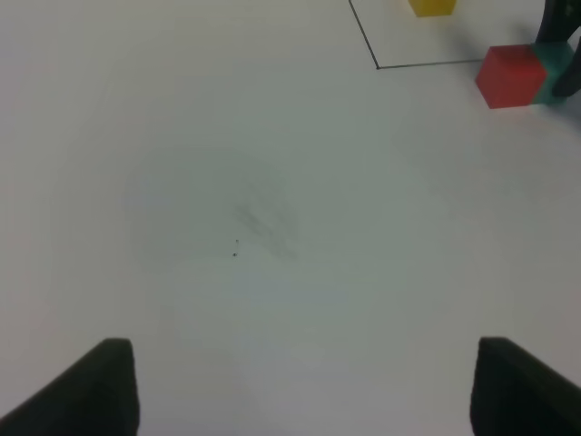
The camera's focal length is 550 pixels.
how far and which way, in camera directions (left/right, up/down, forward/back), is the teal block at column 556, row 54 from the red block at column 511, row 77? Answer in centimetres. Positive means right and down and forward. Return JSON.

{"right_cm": 4, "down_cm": -2, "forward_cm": 1}

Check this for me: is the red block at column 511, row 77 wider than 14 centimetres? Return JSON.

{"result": false}

